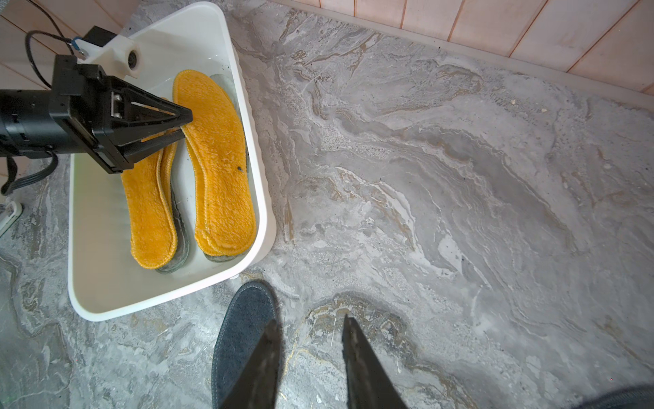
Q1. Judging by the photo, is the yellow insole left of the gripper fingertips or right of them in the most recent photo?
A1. Left.

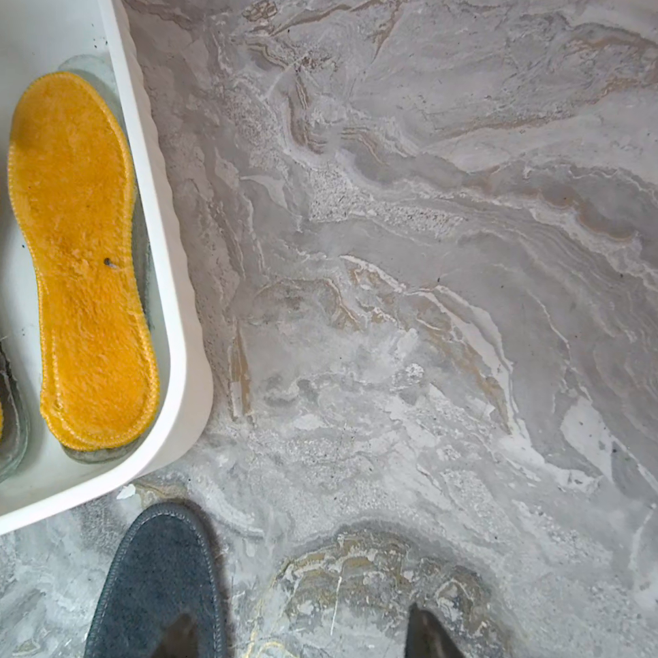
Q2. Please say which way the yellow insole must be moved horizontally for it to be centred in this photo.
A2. Right.

